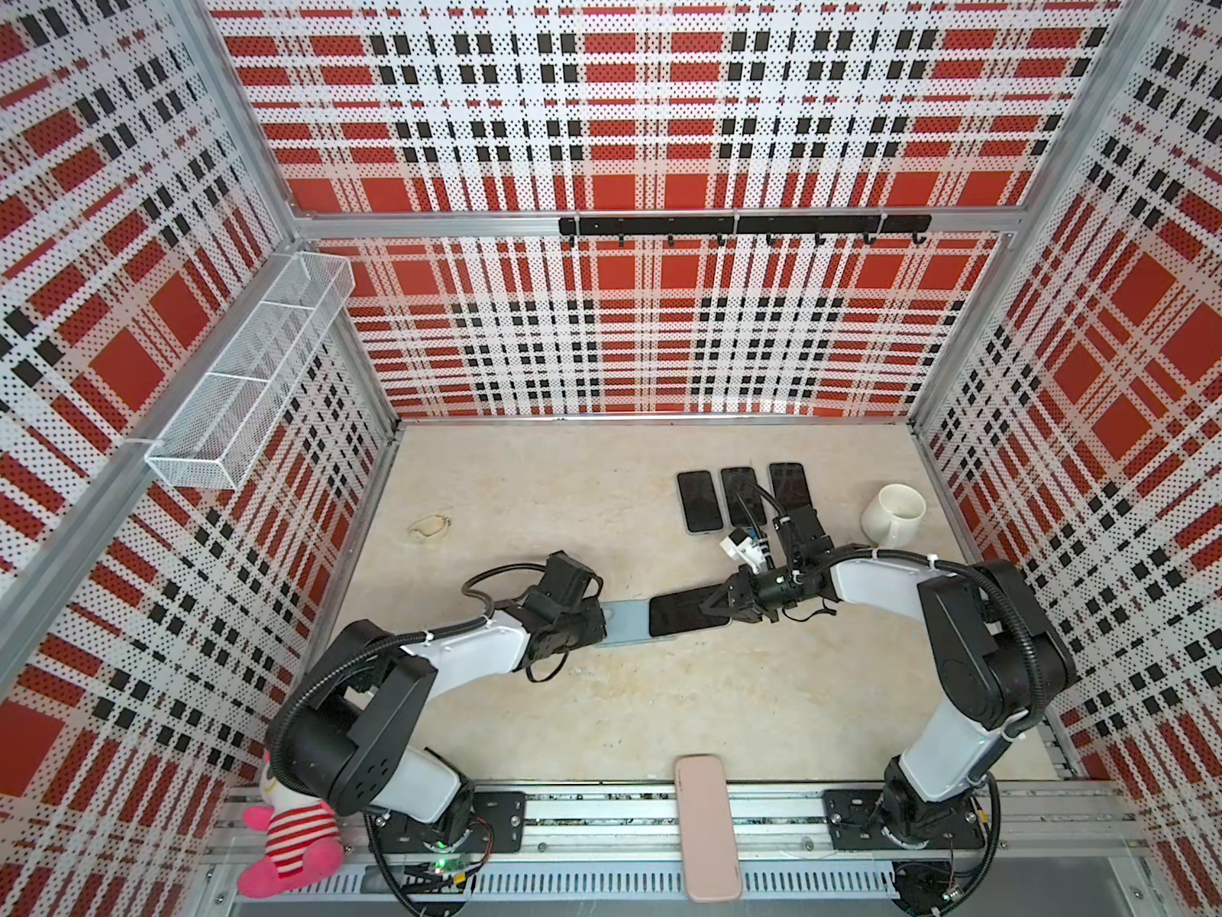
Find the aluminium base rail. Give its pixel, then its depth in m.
(586, 846), 0.744 m
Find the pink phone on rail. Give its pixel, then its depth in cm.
(710, 850), 71.1 cm
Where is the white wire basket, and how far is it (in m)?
(218, 426), 0.708 m
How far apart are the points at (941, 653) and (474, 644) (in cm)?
44.6
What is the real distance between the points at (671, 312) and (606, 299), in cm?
12.9
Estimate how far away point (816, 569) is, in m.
0.722
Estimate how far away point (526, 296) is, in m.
1.046
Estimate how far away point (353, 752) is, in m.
0.438
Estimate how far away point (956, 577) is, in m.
0.537
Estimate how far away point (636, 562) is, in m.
1.012
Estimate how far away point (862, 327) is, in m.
1.108
